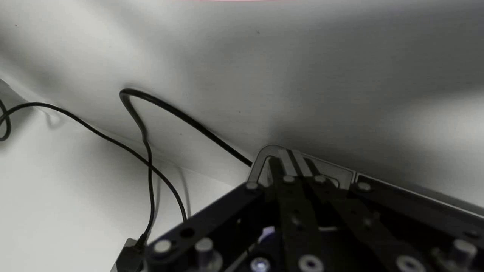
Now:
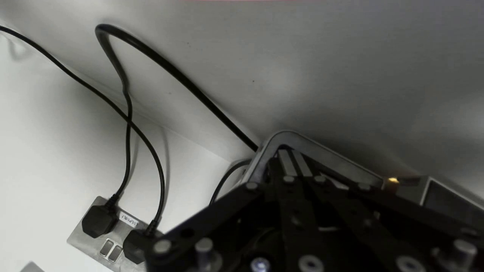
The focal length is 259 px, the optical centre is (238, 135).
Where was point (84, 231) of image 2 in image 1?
[118, 271]
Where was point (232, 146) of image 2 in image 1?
[241, 172]
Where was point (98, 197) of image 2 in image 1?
[128, 239]
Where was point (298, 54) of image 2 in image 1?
[262, 88]
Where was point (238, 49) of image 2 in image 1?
[223, 91]
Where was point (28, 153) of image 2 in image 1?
[65, 207]
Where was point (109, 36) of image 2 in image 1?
[130, 96]
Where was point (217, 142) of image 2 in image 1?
[227, 172]
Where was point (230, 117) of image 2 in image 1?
[231, 145]
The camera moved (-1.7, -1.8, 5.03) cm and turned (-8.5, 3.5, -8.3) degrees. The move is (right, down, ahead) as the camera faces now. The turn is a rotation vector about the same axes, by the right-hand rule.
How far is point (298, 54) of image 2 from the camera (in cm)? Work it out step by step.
Match in image 1: (262, 88)
Lens distortion: small
Without the rotation = (262, 88) rotated by (8.5, -3.5, 8.3) degrees = (256, 50)
Parallax in x = 256 - 298 = -42 px
Pixels from centre = 256 - 238 = 18 px
Depth = (focal length * move right - pixels from centre * move ahead) / parallax = (259 * (-1.7) - 18 * 5.03) / (-42) = (-440.3 - 90.54) / (-42) = -530.84 / (-42) = 12.6 cm
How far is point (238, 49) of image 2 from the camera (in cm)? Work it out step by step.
Match in image 1: (223, 91)
Lens distortion: small
Without the rotation = (223, 91) rotated by (8.5, -3.5, 8.3) degrees = (216, 47)
Parallax in x = 216 - 238 = -22 px
Pixels from centre = 216 - 238 = -22 px
Depth = (focal length * move right - pixels from centre * move ahead) / parallax = (259 * (-1.7) - (-22) * 5.03) / (-22) = (-440.3 - (-110.66)) / (-22) = -329.64 / (-22) = 15.0 cm
